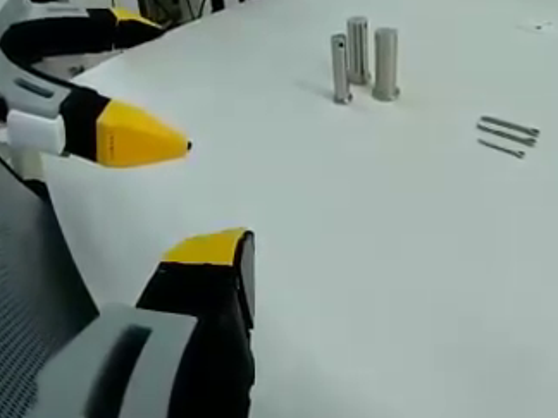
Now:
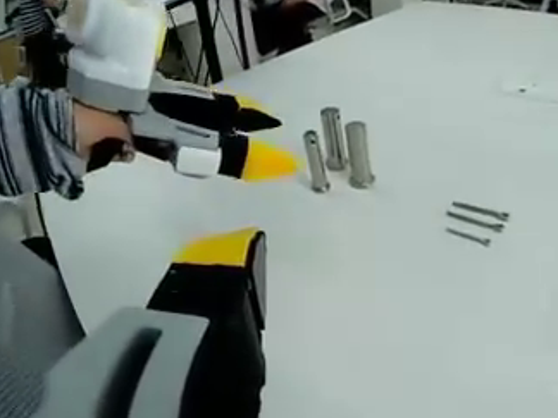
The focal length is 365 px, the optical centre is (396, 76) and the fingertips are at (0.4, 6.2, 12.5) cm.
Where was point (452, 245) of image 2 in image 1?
[484, 155]
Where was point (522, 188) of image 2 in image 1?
[547, 109]
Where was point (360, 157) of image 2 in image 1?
[388, 66]
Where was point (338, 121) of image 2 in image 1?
[365, 30]
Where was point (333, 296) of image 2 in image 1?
[363, 203]
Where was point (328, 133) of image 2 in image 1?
[353, 43]
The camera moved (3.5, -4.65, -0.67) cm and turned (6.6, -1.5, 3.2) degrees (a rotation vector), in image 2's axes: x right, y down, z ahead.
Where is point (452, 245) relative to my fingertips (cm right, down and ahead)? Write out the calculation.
Same point in image 1: (484, 155)
Lens distortion: noticeable, but triangulation still works here
Without the rotation = (484, 155) rotated by (-6.6, 1.5, -3.2) degrees = (503, 195)
Shift in x = 503 - 452 = 51 px
Pixels from centre = 503 - 396 = 107 px
Depth = (focal length * move right - pixels from centre * move ahead) / shift = (365 * 3.5 - 107 * (-0.67)) / 51 = (1277.5 - (-71.69)) / 51 = 1349.19 / 51 = 26.5 cm
Right of the camera: about 4.4 cm
Down from the camera: about 13.4 cm
From the fingertips = (right, down, depth) - fingertips = (4.4, 13.4, 26.5) - (0.4, 6.2, 12.5) = (4.0, 7.2, 14.0) cm
Between the fingers? no
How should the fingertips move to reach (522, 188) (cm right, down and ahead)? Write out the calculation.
Same point in image 1: (547, 109)
Lens distortion: too large to triangulate
Depth: about 32.4 cm
Right of the camera: about 12.1 cm
Down from the camera: about 10.7 cm
From the fingertips = (right, down, depth) - fingertips = (12.1, 10.7, 32.4) - (0.4, 6.2, 12.5) = (11.7, 4.5, 19.9) cm
Between the fingers? no
